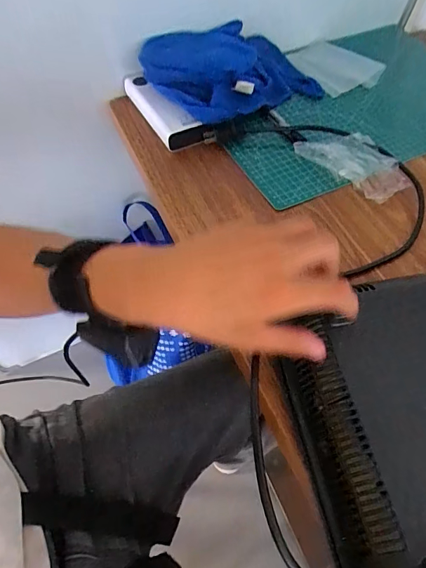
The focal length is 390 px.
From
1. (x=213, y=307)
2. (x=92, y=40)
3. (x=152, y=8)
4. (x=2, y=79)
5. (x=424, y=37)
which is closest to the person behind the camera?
(x=213, y=307)

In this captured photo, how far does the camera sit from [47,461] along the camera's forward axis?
17.16 inches

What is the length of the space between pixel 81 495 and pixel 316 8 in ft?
2.388

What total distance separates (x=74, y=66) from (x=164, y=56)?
0.181m

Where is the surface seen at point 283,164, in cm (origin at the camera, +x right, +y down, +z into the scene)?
(9.0, -15.0, 50.2)

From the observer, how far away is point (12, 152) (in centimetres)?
97.2

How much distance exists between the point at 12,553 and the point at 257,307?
0.931 ft

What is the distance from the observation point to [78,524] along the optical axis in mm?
392

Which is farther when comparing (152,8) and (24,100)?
(24,100)

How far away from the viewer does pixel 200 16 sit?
504 mm

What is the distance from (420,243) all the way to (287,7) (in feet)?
1.287

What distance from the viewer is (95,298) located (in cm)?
27.1

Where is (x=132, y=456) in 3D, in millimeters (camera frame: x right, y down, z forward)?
(-93, 202, 460)

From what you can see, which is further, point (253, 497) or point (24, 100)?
point (253, 497)

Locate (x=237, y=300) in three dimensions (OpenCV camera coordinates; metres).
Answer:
(0.016, 0.011, 0.253)

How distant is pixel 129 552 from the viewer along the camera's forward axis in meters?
0.414

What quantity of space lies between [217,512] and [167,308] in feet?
2.789

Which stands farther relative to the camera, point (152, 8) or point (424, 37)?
point (424, 37)

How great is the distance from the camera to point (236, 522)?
906mm

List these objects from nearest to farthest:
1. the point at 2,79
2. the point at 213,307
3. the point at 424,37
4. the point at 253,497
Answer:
the point at 213,307 < the point at 424,37 < the point at 2,79 < the point at 253,497

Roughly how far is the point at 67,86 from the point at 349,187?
53.5cm

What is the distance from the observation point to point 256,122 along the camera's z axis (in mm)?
543

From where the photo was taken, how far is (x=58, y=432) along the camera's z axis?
0.471m
